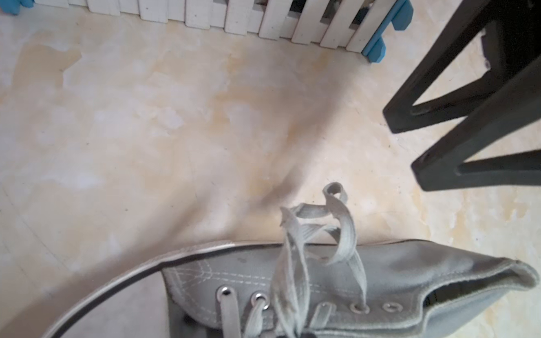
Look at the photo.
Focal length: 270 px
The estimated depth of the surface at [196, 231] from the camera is 17.2 centimetres.
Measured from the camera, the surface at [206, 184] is 18.7 centimetres away.
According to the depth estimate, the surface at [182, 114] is 20.5 centimetres from the camera.
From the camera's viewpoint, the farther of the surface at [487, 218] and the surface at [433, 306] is the surface at [487, 218].
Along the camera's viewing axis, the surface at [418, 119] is 15.2 centimetres out.
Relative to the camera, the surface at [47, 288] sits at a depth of 14.1 centimetres.
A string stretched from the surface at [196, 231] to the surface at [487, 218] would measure 27.7 centimetres.
